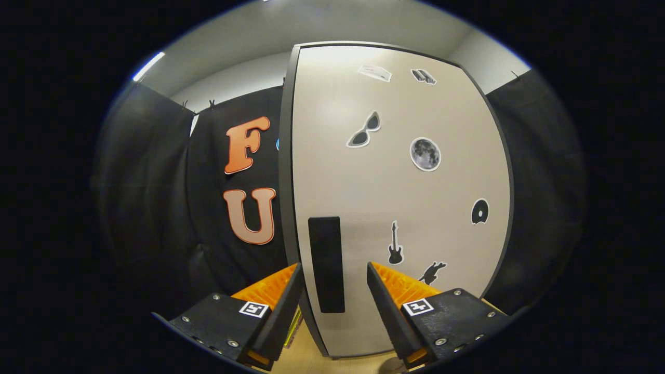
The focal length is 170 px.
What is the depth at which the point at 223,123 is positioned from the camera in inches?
29.23

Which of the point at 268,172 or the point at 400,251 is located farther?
the point at 268,172

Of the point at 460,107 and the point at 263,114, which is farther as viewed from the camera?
the point at 263,114

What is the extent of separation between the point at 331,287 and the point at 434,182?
0.591ft

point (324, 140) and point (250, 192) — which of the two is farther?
point (250, 192)

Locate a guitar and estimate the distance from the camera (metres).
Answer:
(394, 247), 0.170 metres

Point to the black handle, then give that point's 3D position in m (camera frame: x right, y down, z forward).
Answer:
(327, 263), at (-0.011, 0.086, 0.168)

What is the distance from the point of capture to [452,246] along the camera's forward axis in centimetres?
16.7

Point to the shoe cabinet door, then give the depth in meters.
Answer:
(400, 198), 0.171 meters

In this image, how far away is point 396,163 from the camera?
0.171 m

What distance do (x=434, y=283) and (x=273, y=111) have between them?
0.952 m

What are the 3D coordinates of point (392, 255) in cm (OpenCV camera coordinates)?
(6.1, 7.9, 17.0)

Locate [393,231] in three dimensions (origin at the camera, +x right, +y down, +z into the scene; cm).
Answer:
(6.0, 4.6, 17.0)

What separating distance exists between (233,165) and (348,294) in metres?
0.801

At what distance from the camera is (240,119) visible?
73.8 centimetres

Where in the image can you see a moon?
(425, 154)

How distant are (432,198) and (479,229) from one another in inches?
3.88

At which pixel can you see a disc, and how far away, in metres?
(479, 212), 0.166 metres

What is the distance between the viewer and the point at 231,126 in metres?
0.735

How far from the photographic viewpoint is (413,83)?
0.171 meters

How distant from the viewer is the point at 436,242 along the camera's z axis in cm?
16.9

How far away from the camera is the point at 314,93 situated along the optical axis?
17.5cm
